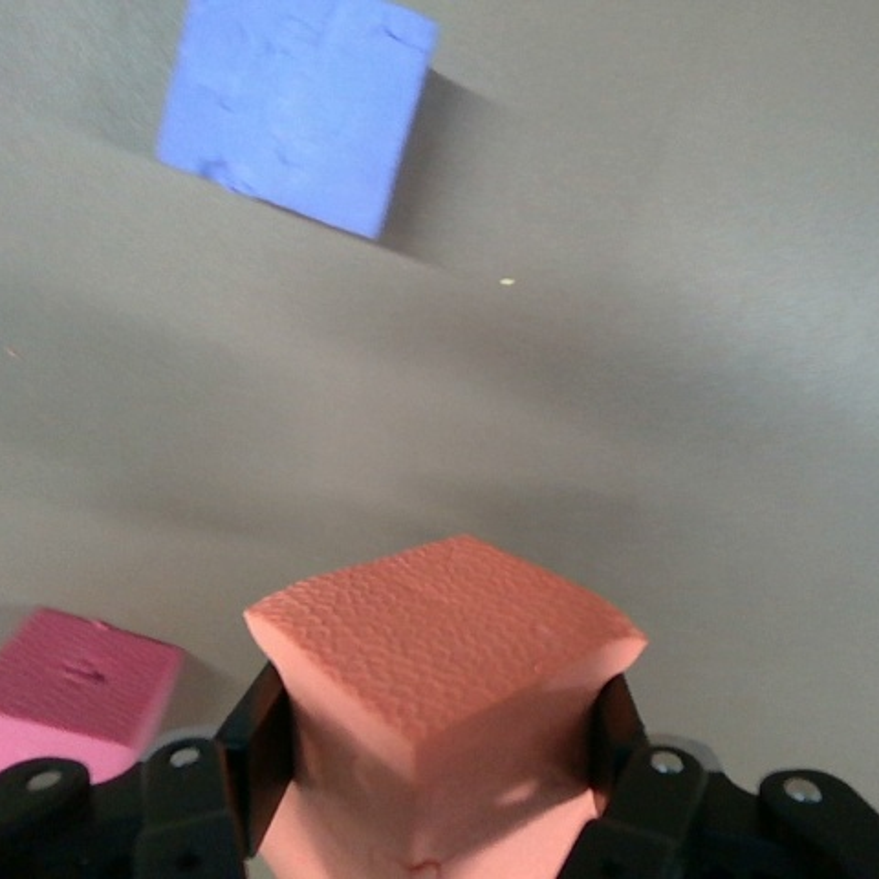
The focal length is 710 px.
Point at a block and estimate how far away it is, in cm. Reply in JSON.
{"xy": [293, 92], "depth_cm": 18.8}
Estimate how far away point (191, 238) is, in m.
0.25
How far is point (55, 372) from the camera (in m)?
0.26
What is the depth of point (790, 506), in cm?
31.4
